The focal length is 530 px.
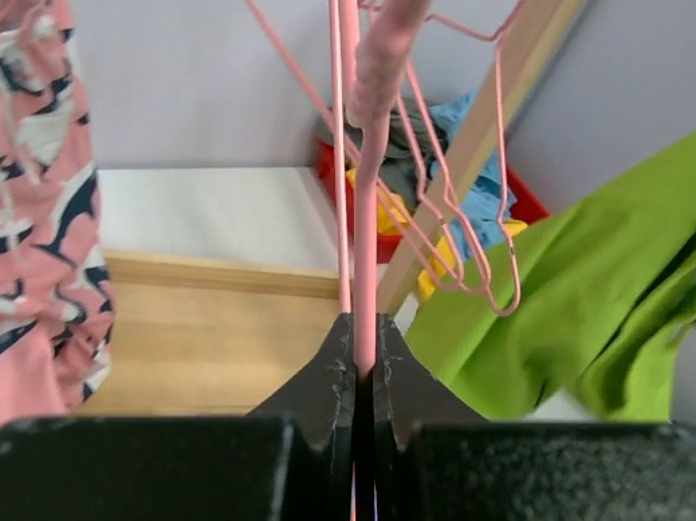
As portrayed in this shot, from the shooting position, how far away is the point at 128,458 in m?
0.033

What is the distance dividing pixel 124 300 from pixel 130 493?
2.380 feet

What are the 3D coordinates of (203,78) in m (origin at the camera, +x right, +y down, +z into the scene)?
(-0.227, -0.286, 0.825)

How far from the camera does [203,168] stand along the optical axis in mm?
947

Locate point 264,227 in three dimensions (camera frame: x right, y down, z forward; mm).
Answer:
(-140, -57, 886)

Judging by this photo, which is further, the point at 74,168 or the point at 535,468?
the point at 74,168

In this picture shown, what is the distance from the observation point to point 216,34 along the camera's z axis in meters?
0.778

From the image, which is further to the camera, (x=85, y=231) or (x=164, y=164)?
(x=164, y=164)

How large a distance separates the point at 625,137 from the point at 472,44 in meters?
0.342

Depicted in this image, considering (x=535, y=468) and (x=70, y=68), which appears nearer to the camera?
(x=535, y=468)

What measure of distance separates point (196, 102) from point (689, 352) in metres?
0.951

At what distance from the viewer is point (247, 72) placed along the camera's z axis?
2.778ft

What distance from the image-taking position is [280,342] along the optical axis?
0.732 meters

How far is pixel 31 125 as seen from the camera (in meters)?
0.478

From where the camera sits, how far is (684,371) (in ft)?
2.981

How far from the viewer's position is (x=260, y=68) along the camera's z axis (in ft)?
2.797

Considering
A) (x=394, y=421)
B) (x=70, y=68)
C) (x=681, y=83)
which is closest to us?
(x=394, y=421)

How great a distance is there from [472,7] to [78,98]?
0.682 metres

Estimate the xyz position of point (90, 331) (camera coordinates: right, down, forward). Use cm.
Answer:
(-28.8, 7.9, 59.2)

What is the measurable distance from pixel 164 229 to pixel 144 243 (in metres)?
0.042

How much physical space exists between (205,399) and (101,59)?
494mm

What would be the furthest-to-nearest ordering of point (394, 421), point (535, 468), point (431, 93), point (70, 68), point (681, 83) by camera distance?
point (431, 93), point (681, 83), point (70, 68), point (394, 421), point (535, 468)

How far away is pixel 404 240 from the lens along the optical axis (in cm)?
61.7
